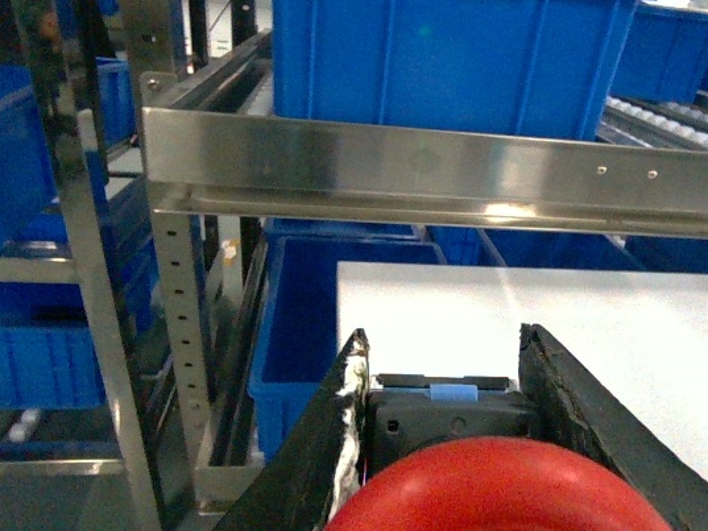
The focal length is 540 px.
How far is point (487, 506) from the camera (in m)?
0.062
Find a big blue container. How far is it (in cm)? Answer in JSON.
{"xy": [9, 169], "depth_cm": 62.6}
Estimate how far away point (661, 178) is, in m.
0.558
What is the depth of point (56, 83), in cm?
53.4
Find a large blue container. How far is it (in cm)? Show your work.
Position in the image: (477, 46)
Opposite edges: (275, 25), (618, 53)
Apparent size = √((618 - 275)² + (53 - 25)²) = 344 px
Real size ≈ 31.6 cm
Distance = focal length × real size / apparent size = 540 × 31.6 / 344 = 49.6 cm
